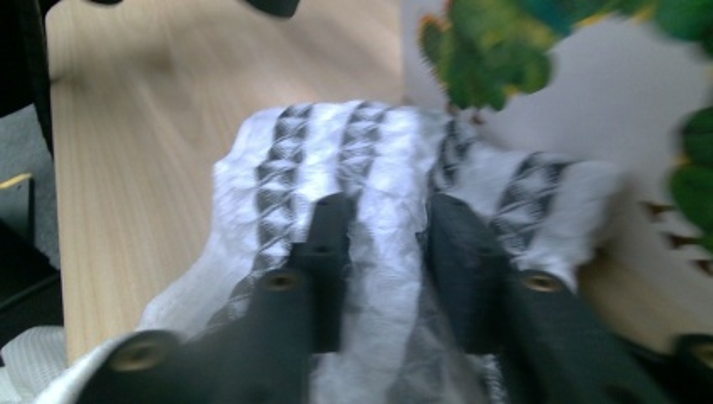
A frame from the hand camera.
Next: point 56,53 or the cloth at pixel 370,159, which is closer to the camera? The cloth at pixel 370,159.
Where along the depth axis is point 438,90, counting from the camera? 0.144m.
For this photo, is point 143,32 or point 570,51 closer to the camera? Point 570,51.
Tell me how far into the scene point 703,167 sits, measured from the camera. 0.080m.
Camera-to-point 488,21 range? 0.104m.
